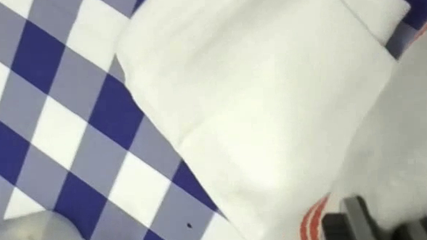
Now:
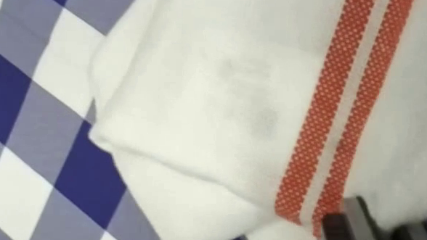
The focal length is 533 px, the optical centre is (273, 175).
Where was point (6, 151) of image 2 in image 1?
[49, 99]
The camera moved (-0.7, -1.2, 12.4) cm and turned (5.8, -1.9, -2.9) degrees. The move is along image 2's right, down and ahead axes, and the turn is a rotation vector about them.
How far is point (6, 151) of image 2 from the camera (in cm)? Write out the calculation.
In image 1: (49, 99)
Lens distortion: small
Corrected for the turn = (49, 99) rotated by (-5.8, 1.9, 2.9) degrees = (74, 144)
Shift in x = 74 - 6 = 68 px
Pixels from centre = 74 - 273 = -199 px
Depth = (focal length * move right - pixels from centre * move ahead) / shift = (533 * (-0.7) - (-199) * 12.4) / 68 = (-373.1 - (-2467.6)) / 68 = 2094.5 / 68 = 30.8 cm
